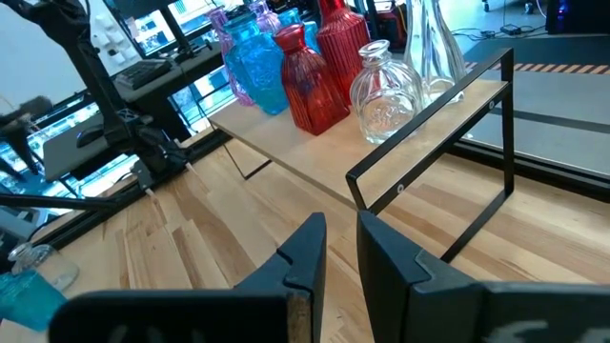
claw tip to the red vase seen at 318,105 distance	246 mm.
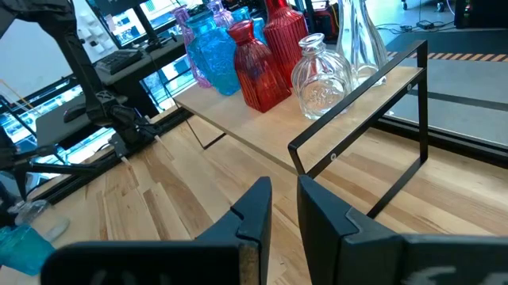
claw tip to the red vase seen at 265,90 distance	246 mm.
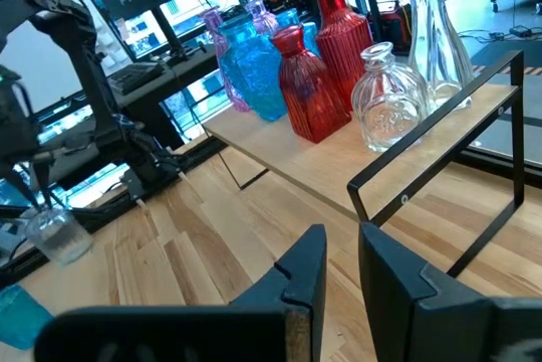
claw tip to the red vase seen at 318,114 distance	246 mm.
